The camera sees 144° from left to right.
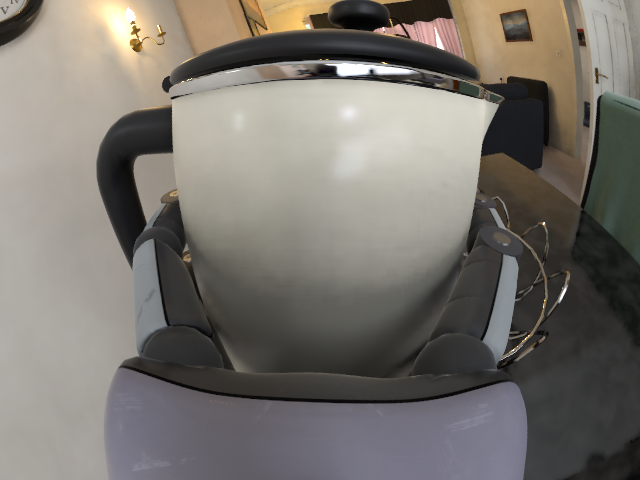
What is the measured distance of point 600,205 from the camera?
411 mm

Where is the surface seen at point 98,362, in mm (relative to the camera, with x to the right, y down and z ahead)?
(-638, 353, 474)

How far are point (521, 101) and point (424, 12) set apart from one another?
2.904m

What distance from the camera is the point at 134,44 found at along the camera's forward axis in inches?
28.49

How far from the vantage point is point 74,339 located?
1.387ft

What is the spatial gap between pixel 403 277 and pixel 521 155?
2.735m

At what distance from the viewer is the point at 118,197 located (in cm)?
10.9

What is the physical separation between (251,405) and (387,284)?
0.150 feet

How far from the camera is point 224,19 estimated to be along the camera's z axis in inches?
45.03

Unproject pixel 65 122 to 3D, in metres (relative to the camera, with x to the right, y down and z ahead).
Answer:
(-0.821, -0.379, 0.459)

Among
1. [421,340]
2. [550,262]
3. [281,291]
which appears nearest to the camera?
[281,291]

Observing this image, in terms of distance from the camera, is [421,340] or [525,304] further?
[525,304]

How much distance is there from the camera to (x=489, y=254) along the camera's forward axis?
0.064 m

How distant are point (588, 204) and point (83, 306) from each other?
154.0 cm

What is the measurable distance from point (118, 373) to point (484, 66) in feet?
16.717

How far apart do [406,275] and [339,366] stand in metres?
0.041

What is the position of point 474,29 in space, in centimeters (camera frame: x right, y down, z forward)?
(261.1, -355.8, 267.5)

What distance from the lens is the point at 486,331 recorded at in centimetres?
4.3

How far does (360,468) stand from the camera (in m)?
0.021

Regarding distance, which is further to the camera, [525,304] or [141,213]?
[525,304]

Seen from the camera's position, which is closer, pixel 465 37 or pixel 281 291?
pixel 281 291

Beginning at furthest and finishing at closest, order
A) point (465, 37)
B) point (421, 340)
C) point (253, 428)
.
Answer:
point (465, 37) > point (421, 340) > point (253, 428)

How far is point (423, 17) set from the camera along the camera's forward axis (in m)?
2.908
